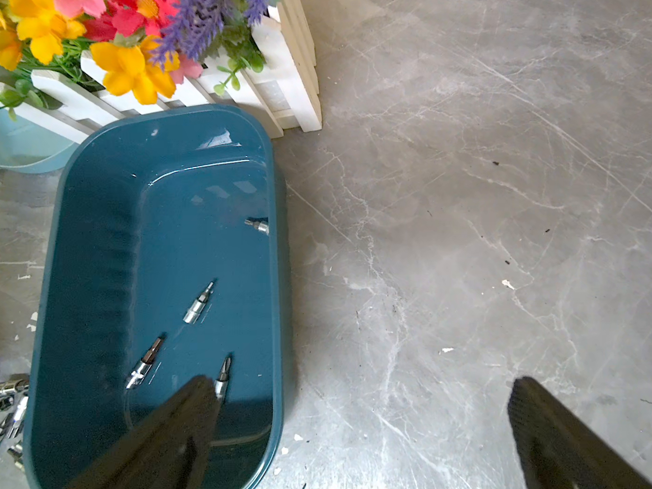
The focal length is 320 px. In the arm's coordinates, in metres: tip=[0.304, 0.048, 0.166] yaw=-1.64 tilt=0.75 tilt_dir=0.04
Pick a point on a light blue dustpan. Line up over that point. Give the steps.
Light blue dustpan: pixel (20, 147)
Going straight down, the gripper lands at: (380, 341)
Gap right in the picture ≈ -0.366 m
Gap up in the picture ≈ 0.167 m
Picture right, in the arm's axes = (cos(yaw), sin(yaw)) = (cos(-1.64), sin(-1.64)) = (-0.069, -0.998)
Picture up, in the arm's axes = (-sin(yaw), cos(yaw)) = (0.998, -0.069)
Move = gap right × picture right + gap up × picture up = -0.366 × (-0.069, -0.998) + 0.167 × (0.998, -0.069) = (0.192, 0.354) m
New position = tip + move = (0.304, 0.048) + (0.192, 0.354) = (0.496, 0.402) m
Length of the move = √(0.192² + 0.354²) = 0.403 m
Already lined up (within 0.02 m)? 0.403 ≥ 0.02, so no
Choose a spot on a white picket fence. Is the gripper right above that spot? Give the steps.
White picket fence: pixel (277, 93)
Going straight down, the gripper lands at: (380, 341)
Gap right in the picture ≈ -0.077 m
Gap up in the picture ≈ 0.175 m
Picture right, in the arm's axes = (cos(yaw), sin(yaw)) = (cos(-1.64), sin(-1.64)) = (-0.069, -0.998)
Picture up, in the arm's axes = (-sin(yaw), cos(yaw)) = (0.998, -0.069)
Move = gap right × picture right + gap up × picture up = -0.077 × (-0.069, -0.998) + 0.175 × (0.998, -0.069) = (0.180, 0.065) m
New position = tip + move = (0.304, 0.048) + (0.180, 0.065) = (0.484, 0.113) m
Length of the move = √(0.180² + 0.065²) = 0.191 m
Lined up (within 0.02 m)? 0.191 ≥ 0.02, so no
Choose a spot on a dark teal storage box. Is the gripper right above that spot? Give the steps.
Dark teal storage box: pixel (164, 183)
Going straight down, the gripper lands at: (380, 341)
Gap right in the picture ≈ -0.201 m
Gap up in the picture ≈ 0.126 m
Picture right, in the arm's axes = (cos(yaw), sin(yaw)) = (cos(-1.64), sin(-1.64)) = (-0.069, -0.998)
Picture up, in the arm's axes = (-sin(yaw), cos(yaw)) = (0.998, -0.069)
Move = gap right × picture right + gap up × picture up = -0.201 × (-0.069, -0.998) + 0.126 × (0.998, -0.069) = (0.140, 0.192) m
New position = tip + move = (0.304, 0.048) + (0.140, 0.192) = (0.444, 0.240) m
Length of the move = √(0.140² + 0.192²) = 0.238 m
Lined up (within 0.02 m)? 0.238 ≥ 0.02, so no
